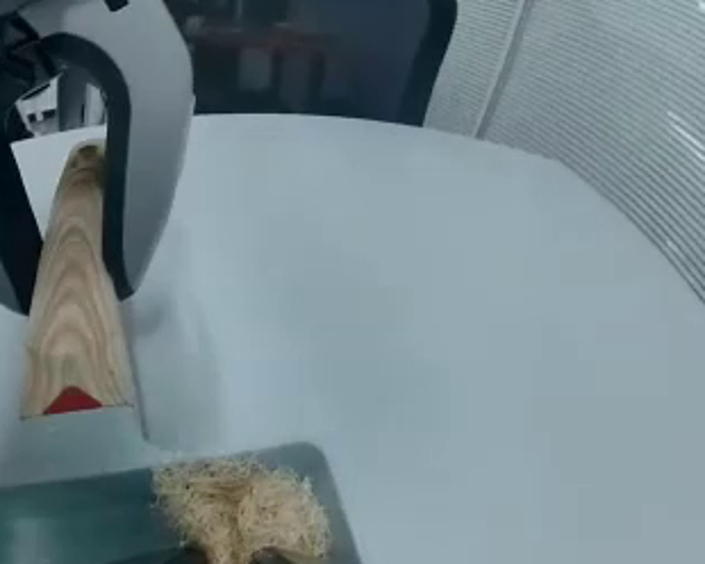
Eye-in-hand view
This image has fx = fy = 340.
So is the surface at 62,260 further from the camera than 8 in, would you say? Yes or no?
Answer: No.
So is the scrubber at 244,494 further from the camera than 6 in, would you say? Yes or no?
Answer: No.
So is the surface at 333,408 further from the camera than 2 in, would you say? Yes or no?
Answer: Yes.
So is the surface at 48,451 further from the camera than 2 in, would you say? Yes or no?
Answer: Yes.
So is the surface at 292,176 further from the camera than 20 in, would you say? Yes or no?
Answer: No.
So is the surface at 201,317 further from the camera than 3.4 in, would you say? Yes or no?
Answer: Yes.
